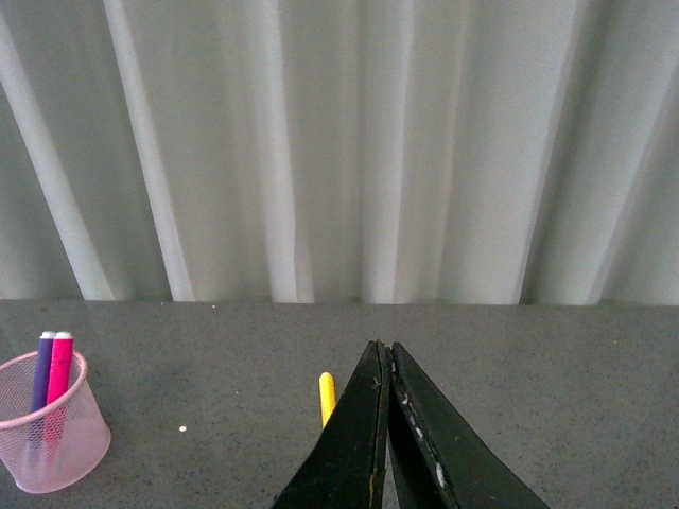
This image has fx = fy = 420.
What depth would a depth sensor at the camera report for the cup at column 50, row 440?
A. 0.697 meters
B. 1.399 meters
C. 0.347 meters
C
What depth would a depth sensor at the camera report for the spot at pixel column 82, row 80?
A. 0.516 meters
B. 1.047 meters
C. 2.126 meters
A
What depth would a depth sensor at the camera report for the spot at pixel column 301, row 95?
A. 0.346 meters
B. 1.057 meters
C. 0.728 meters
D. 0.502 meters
D
